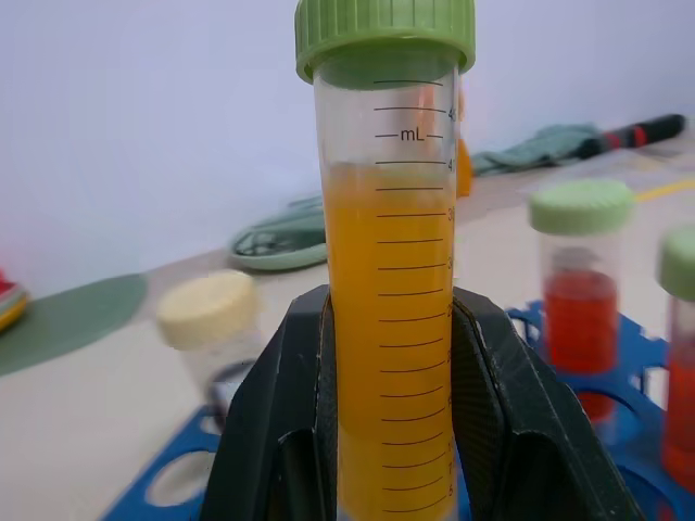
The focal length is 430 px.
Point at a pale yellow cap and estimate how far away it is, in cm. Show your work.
Location: (211, 308)
Endpoints: (158, 327), (256, 293)
Span in the image = √((256 − 158)² + (327 − 293)²) = 104 px
True span ≈ 3.5 cm
Distance = focal length × true span / span in the image = 430 × 3.5 / 104 = 14.5 cm
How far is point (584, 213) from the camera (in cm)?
15.6
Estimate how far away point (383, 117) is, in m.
0.071
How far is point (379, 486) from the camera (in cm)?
8.8
